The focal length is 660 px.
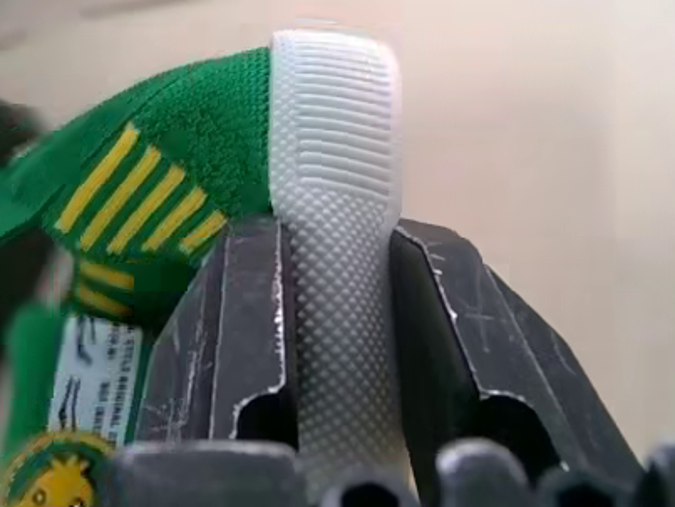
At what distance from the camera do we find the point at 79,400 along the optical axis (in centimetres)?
11.3

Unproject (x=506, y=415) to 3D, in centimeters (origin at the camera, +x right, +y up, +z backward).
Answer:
(1.6, -1.5, -6.5)

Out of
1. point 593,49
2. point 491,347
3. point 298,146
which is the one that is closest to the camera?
point 491,347

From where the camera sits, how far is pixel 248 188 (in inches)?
3.98

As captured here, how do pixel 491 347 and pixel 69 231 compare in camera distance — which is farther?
pixel 69 231

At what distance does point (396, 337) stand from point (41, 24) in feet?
0.773

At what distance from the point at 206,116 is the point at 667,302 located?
0.269 feet

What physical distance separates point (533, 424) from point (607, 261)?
2.53 inches

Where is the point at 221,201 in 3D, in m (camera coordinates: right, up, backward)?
(-0.018, 0.008, -0.104)

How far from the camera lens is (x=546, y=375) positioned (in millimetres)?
67

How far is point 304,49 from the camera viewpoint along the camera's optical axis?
4.09 inches

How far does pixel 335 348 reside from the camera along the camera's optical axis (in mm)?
86

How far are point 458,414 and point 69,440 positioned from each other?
0.075m

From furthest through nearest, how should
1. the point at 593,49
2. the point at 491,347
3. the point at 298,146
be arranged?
the point at 593,49
the point at 298,146
the point at 491,347

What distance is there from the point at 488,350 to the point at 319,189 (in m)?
0.037

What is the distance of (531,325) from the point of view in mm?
73

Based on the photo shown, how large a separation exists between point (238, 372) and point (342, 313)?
1.07 inches

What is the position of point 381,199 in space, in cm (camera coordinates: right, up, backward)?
(0.6, 0.8, -9.5)

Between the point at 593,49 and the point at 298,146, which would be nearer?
the point at 298,146

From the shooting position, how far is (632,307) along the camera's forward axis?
0.115 meters

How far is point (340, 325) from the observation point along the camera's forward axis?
0.087m

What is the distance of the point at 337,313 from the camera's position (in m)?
0.088
